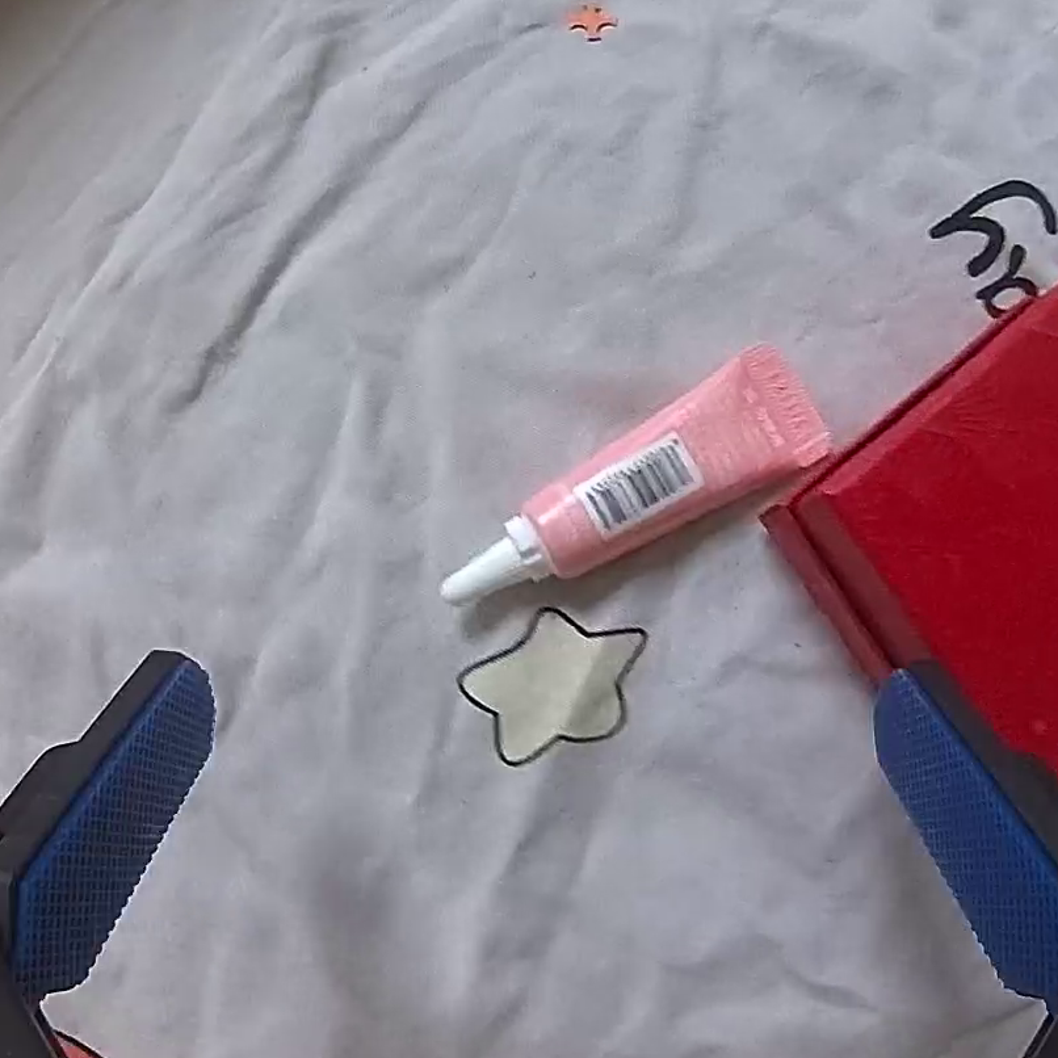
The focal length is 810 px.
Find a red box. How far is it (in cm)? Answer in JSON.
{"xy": [1029, 532], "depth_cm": 11.1}
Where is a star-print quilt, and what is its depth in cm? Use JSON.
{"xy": [168, 58], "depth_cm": 17.7}
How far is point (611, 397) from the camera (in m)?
0.15
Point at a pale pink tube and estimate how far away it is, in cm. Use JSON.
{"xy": [744, 425], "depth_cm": 14.6}
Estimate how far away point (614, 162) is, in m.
0.16
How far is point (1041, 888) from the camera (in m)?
0.06
